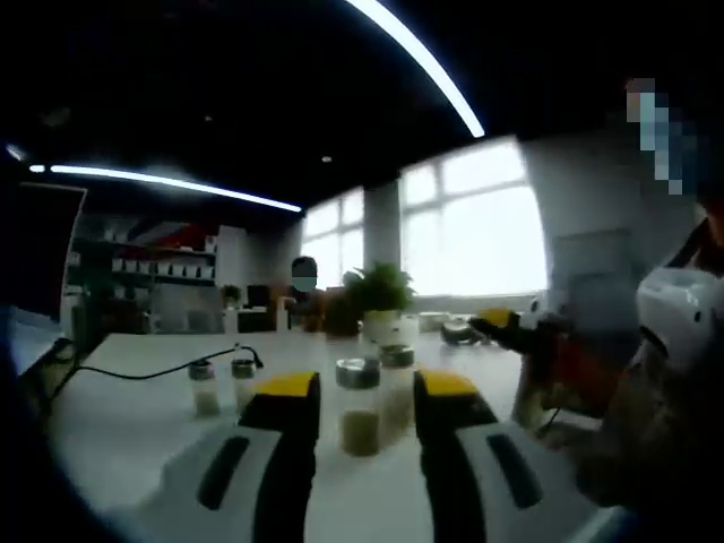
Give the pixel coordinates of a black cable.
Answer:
(136, 378)

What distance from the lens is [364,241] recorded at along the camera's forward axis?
354.8cm

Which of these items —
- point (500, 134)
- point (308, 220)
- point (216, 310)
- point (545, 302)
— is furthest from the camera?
point (308, 220)

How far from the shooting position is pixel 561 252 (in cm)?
153.2

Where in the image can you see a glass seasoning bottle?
(360,410)

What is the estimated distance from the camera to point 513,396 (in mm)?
336

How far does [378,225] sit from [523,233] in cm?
199.8

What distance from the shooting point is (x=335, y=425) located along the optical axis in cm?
30.5

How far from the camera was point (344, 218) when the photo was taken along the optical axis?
3906 mm

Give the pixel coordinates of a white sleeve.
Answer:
[679,328]

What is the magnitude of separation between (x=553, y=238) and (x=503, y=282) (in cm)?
71.6

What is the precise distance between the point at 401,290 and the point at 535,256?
5.654ft

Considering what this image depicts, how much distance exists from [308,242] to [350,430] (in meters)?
4.552

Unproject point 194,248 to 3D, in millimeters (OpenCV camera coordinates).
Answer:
(-3767, -437, 4099)

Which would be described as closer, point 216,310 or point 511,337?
point 511,337

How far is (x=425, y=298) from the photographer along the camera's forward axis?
9.090 feet

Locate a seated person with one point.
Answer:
(303,289)

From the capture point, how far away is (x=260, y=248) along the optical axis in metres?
5.281

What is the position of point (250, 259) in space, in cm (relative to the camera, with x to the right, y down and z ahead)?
(-273.4, -20.6, 503.4)

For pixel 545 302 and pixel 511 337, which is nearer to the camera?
pixel 511 337

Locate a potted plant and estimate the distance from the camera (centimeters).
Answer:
[381, 303], 112.5 centimeters

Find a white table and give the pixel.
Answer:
(136, 419)

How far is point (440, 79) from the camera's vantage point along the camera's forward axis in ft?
4.519
